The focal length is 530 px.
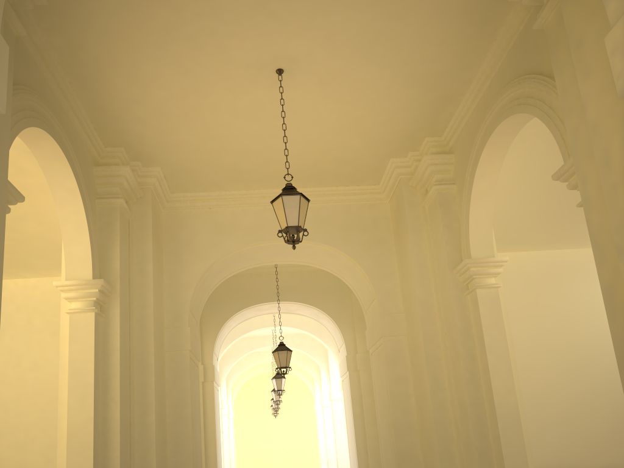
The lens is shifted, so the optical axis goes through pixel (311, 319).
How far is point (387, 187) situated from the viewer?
33.9ft

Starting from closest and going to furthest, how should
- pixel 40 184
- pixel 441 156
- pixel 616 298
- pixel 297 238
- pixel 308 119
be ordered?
pixel 616 298
pixel 297 238
pixel 308 119
pixel 441 156
pixel 40 184

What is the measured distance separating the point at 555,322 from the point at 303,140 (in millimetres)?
10027

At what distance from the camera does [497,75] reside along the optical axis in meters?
7.16

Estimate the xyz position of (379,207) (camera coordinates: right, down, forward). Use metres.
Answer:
(1.35, -2.24, 10.69)

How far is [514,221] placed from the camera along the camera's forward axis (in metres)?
13.3

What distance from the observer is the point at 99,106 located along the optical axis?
297 inches

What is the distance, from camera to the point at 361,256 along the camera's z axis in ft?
34.2

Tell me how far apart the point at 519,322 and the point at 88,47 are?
41.6 ft

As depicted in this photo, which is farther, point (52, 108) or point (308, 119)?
point (308, 119)

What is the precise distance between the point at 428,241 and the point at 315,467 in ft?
92.3

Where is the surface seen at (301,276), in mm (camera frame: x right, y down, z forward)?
(-299, -1182, 14950)

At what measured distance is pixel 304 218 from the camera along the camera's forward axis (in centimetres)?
666

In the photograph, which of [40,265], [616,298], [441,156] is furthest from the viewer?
[40,265]

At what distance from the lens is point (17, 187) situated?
972 cm

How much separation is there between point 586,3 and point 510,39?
2767mm

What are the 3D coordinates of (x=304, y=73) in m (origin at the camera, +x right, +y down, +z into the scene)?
(-0.09, -3.33, 7.23)

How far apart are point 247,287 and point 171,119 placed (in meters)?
7.11

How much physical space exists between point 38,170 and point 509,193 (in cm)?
939

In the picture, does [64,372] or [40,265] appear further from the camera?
[40,265]

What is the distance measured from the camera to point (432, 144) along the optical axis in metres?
9.08

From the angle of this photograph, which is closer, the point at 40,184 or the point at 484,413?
the point at 484,413

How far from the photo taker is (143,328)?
8.75 meters
